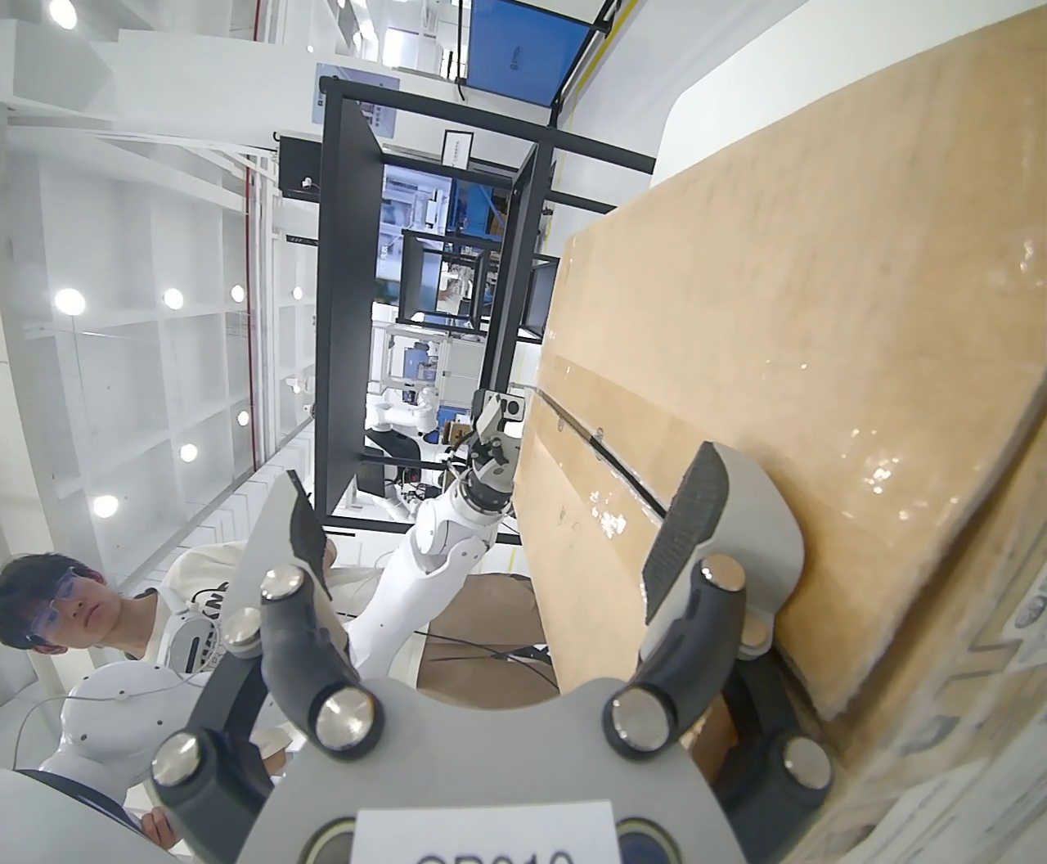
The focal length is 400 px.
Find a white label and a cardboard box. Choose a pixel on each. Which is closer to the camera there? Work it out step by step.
White label: pixel (543, 832), depth ≈ 4.9 cm
Cardboard box: pixel (841, 313), depth ≈ 7.2 cm
Depths: 4.9 < 7.2
Answer: white label
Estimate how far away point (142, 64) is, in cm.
289.4
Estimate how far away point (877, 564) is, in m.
0.062
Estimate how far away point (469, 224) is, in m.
3.261
